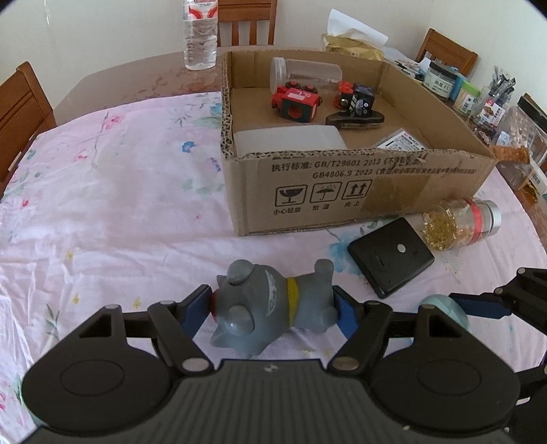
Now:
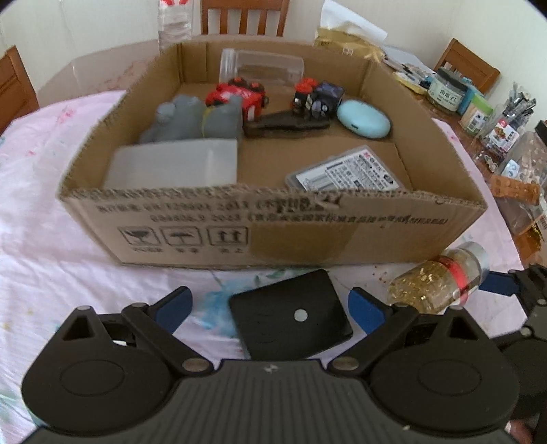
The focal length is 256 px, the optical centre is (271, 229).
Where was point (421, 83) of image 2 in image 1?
[416, 76]
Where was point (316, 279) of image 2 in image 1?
[403, 223]
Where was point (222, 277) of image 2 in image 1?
[336, 232]
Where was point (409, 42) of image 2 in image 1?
[389, 37]
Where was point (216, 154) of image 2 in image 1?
[326, 134]
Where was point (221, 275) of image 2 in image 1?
[335, 230]
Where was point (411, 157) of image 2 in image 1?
[434, 136]
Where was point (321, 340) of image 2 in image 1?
[418, 264]
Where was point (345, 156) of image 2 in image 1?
[393, 137]
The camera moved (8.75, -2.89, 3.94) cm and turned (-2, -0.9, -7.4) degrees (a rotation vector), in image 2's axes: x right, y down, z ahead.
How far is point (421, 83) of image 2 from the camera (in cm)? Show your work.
Match in image 1: (416, 76)
Lens distortion: too large to triangulate
Depth ≈ 41.1 cm
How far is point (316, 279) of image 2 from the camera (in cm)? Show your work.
Match in image 1: (403, 223)
Lens distortion: too large to triangulate
Depth ≈ 16.0 cm
